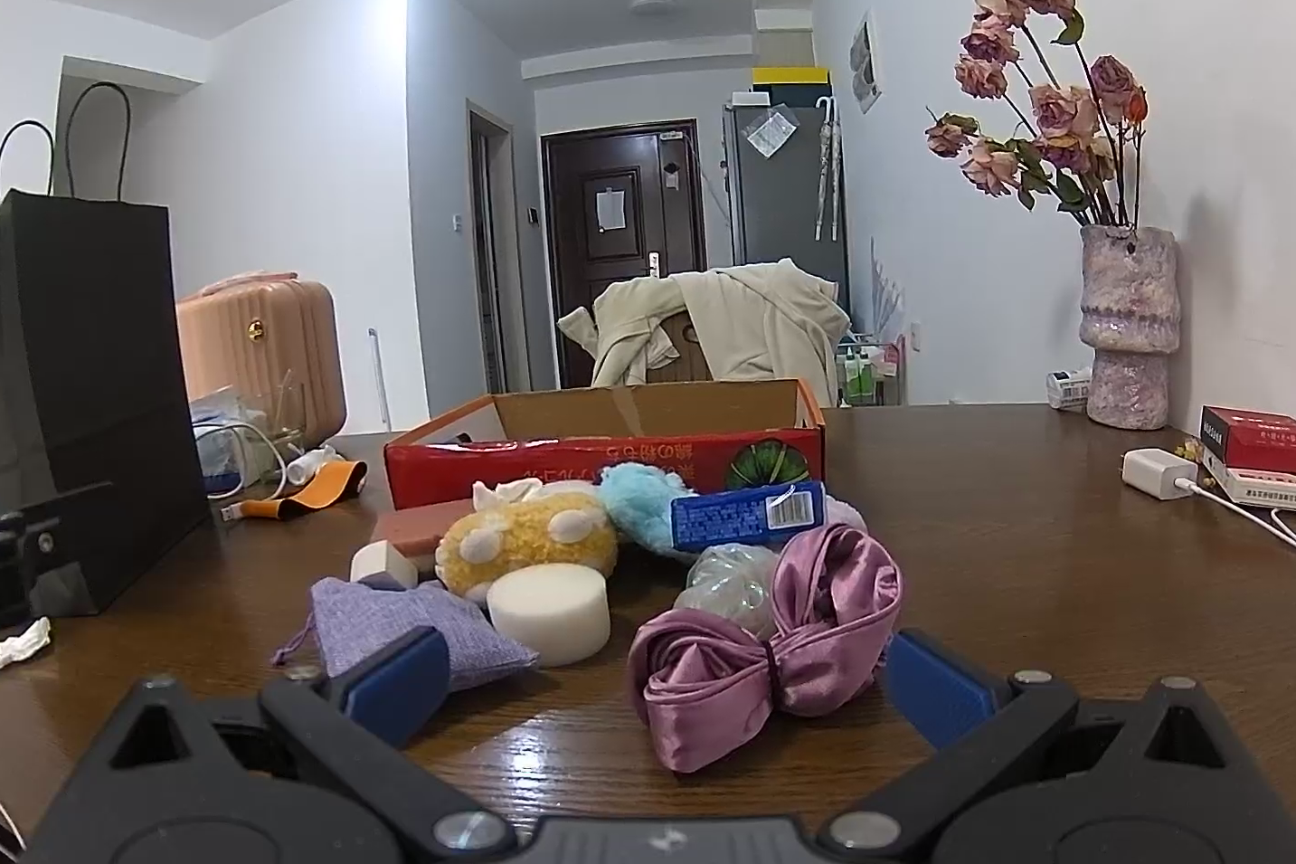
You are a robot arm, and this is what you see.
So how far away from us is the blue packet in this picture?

approx. 32.1 cm

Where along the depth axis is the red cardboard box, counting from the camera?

approx. 46.4 cm

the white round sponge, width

approx. 5.6 cm

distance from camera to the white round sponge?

approx. 30.7 cm

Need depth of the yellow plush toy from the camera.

approx. 36.4 cm

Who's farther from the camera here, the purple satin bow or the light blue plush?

the light blue plush

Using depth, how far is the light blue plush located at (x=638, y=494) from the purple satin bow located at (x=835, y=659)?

approx. 17.7 cm

